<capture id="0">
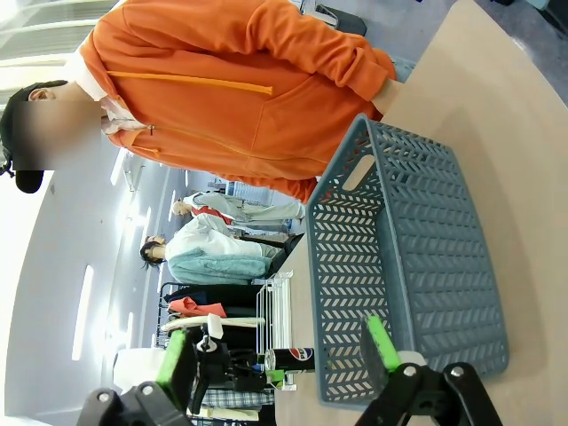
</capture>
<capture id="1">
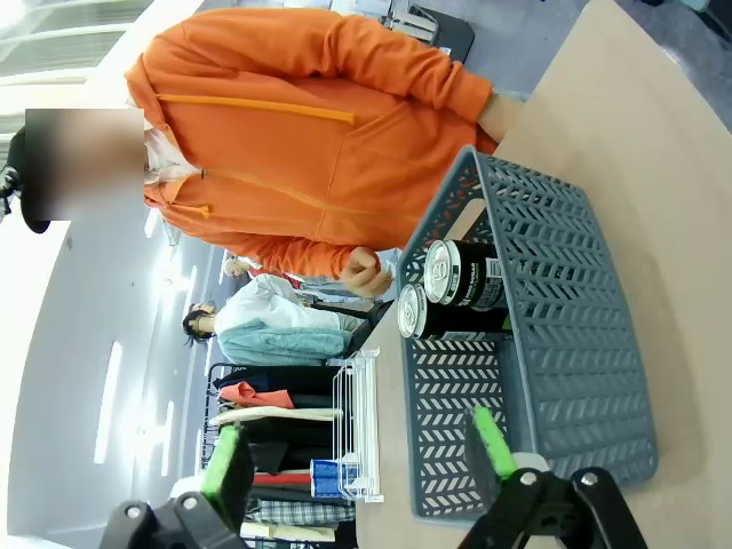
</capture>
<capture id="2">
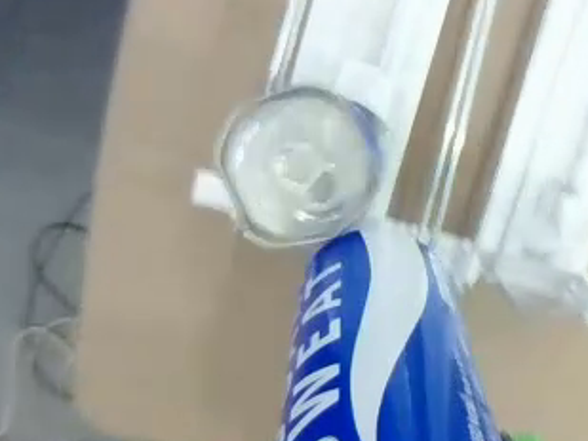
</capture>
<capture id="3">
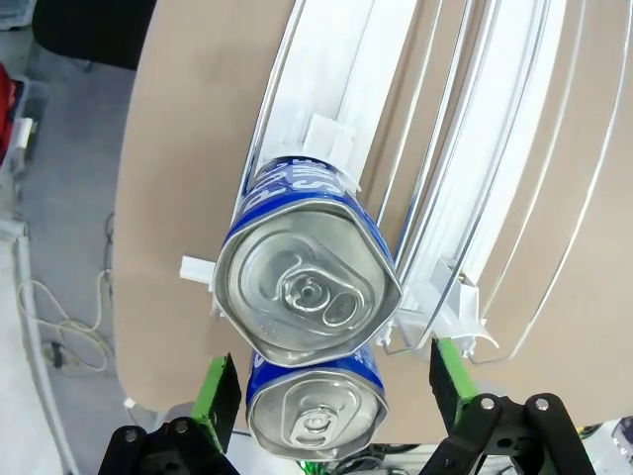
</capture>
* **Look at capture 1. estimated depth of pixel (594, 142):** 38 cm
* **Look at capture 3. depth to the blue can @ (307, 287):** 10 cm
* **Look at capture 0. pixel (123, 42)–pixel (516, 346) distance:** 74 cm
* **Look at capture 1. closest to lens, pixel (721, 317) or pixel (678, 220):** Pixel (721, 317)
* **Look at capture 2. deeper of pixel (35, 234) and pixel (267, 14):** Pixel (35, 234)
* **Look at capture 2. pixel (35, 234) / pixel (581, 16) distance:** 123 cm
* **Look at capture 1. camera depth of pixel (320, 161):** 63 cm
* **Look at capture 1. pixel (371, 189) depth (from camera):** 66 cm
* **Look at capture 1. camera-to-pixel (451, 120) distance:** 64 cm
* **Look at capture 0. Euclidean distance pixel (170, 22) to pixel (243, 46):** 14 cm
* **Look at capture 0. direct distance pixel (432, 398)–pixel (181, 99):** 61 cm
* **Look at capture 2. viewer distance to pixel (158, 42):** 35 cm
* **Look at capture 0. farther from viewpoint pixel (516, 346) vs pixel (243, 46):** Pixel (243, 46)
